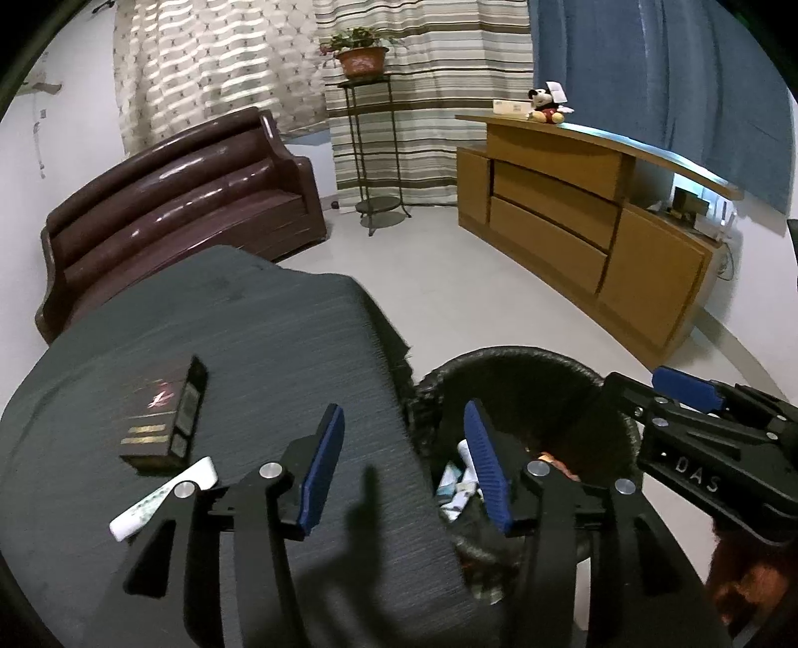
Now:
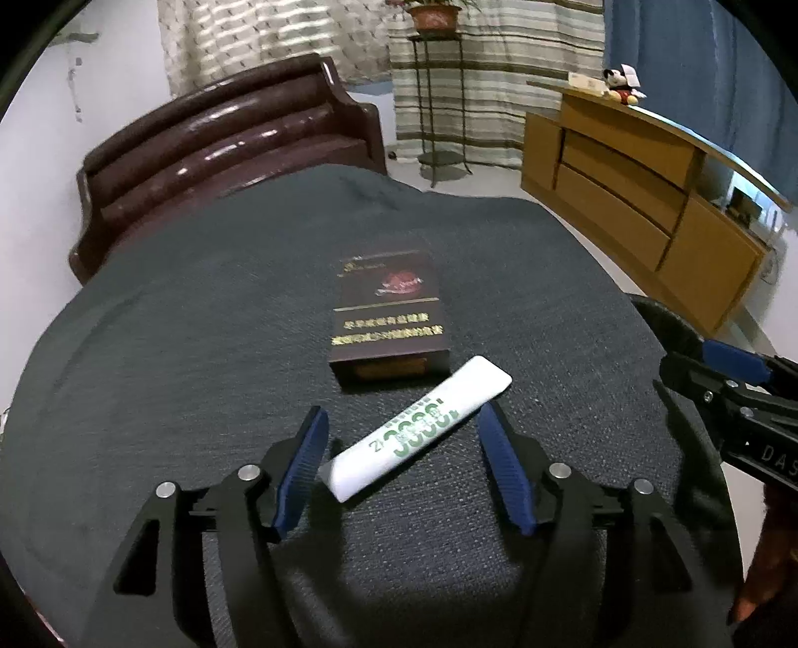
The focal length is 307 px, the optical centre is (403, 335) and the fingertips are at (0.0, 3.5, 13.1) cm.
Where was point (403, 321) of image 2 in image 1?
[152, 429]
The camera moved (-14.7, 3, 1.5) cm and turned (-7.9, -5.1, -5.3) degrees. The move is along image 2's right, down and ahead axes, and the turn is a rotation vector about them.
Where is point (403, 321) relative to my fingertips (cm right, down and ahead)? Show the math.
Match in image 1: (152, 429)
Lens distortion: too large to triangulate
Depth by eye ≈ 14.2 cm
Right of the camera = (x − centre x) × depth / focal length = (403 − 403) × 14.2 / 307 = 0.0 cm
Down from the camera = (y − centre y) × depth / focal length = (321 − 335) × 14.2 / 307 = -0.6 cm
Offset = (right, down, depth) − fingertips = (0.0, -0.6, 14.2) − (0.0, 3.5, 13.1) = (0.0, -4.1, 1.1) cm
Would the fingertips close on that exact spot? no
